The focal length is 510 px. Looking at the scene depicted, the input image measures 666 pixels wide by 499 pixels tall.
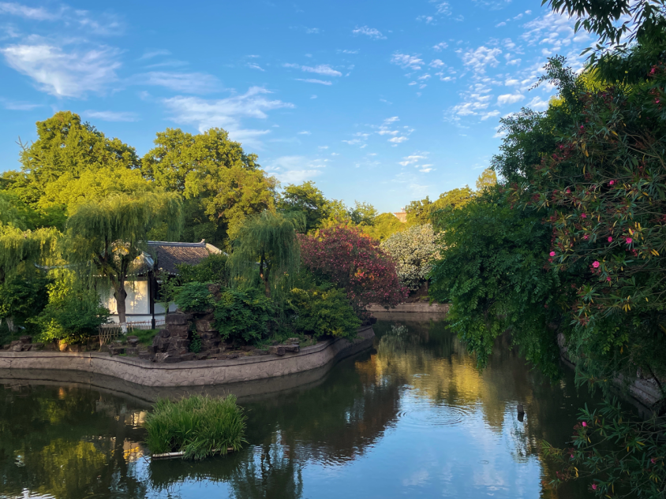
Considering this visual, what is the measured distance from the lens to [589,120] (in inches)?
290

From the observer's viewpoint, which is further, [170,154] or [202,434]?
[170,154]

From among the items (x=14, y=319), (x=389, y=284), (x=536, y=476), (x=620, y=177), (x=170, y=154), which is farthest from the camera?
(x=170, y=154)

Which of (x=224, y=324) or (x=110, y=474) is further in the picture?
(x=224, y=324)

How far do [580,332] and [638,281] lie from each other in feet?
6.46

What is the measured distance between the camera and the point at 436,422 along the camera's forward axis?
15.9m

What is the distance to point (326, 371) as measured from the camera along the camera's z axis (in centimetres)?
2327

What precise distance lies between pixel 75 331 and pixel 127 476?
12708mm

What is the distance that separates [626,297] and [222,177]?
144 ft

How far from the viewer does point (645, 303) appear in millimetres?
5826

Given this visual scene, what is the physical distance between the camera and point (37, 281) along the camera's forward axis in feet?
82.6

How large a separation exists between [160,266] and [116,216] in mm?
7304

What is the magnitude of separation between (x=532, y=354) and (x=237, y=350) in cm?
1374

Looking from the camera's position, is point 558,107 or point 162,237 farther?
point 162,237

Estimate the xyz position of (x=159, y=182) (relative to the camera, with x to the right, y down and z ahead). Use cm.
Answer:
(-1605, -621, 4822)

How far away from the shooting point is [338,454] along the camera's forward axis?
1365 cm

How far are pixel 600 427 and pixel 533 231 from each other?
4358 millimetres

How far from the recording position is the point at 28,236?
2513 centimetres

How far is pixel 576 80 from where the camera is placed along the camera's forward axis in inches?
470

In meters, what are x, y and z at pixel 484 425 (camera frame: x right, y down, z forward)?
(4.68, 5.42, 15.39)

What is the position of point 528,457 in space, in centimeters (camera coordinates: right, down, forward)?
(503, 536, 1281)

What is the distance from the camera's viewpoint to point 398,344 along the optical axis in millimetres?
31018

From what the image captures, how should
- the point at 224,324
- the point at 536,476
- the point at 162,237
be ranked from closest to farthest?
the point at 536,476
the point at 224,324
the point at 162,237
